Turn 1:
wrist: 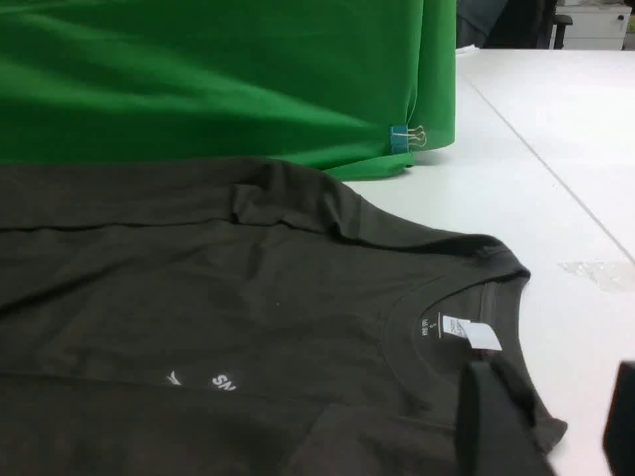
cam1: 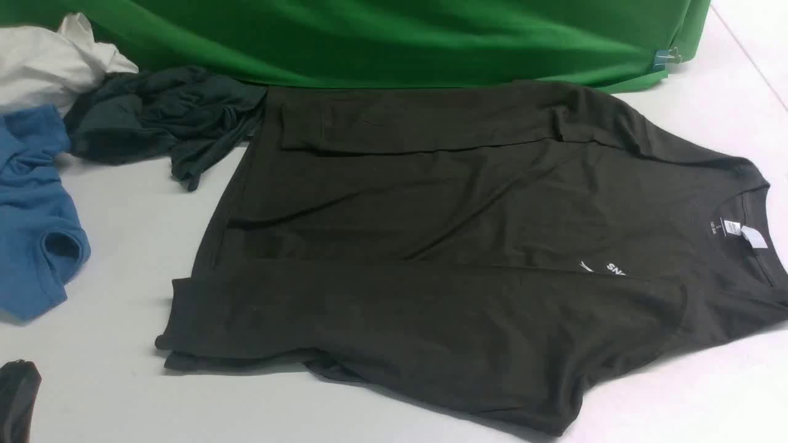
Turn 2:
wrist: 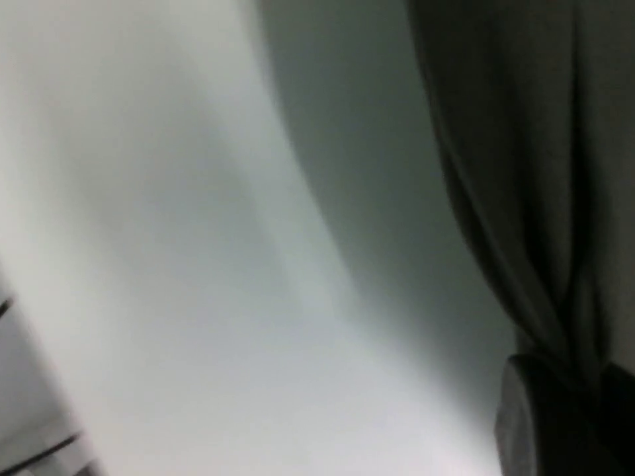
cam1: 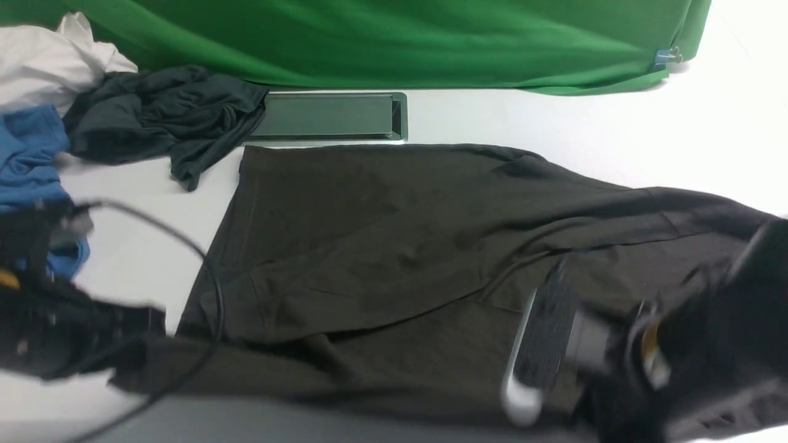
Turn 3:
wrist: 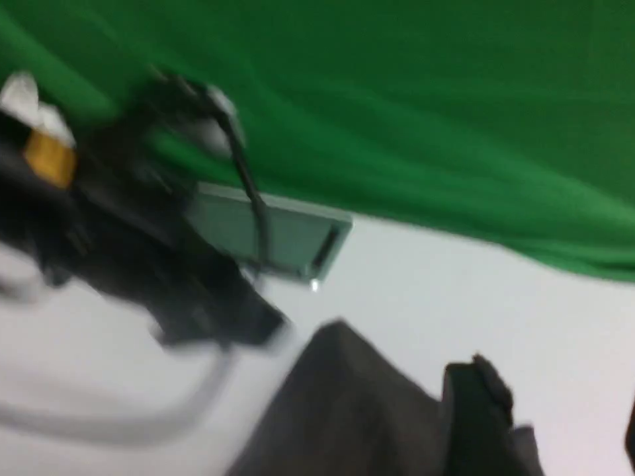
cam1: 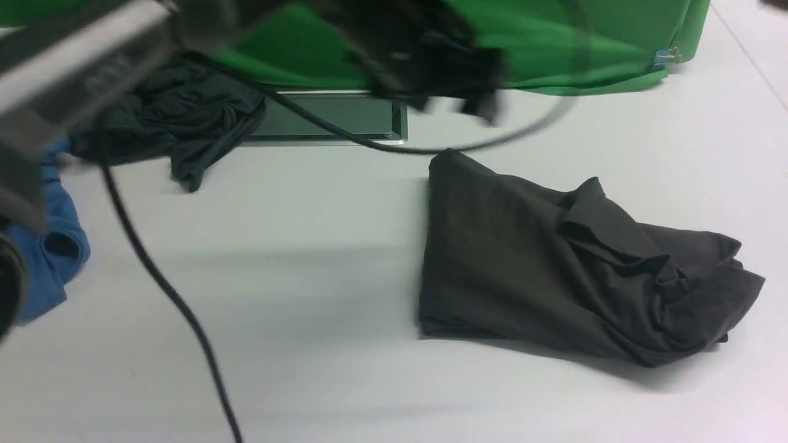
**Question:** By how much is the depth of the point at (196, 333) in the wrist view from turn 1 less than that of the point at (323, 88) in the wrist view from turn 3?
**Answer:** 19.5 cm

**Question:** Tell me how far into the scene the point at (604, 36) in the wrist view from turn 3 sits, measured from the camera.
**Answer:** 48.5 cm

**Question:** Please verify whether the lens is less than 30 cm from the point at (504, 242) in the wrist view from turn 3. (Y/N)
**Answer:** N

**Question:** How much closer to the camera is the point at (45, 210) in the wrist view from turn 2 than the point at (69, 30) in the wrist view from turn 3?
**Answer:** 50.9 cm

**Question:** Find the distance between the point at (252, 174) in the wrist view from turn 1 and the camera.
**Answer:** 62.7 cm

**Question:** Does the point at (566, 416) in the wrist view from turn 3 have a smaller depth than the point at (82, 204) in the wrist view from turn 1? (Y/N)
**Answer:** Y

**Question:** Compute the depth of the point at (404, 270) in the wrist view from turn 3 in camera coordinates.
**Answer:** 62.8 cm

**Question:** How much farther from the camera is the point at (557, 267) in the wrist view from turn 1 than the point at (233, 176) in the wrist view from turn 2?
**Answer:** 30.8 cm

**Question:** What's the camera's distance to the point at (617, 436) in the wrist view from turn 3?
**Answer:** 48.0 cm

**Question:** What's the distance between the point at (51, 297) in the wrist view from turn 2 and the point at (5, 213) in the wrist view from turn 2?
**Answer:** 3.1 cm

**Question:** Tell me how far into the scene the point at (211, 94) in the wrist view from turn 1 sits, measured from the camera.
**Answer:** 64.7 cm

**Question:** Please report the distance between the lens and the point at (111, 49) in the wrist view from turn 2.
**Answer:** 19.2 cm

